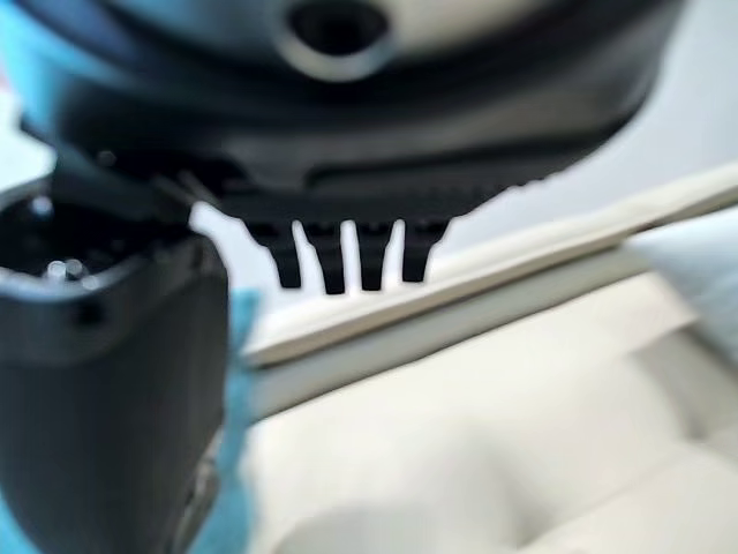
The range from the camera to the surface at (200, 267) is 0.071m.
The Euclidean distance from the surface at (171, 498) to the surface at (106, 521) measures 0.012m.
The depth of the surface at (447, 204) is 0.069m.
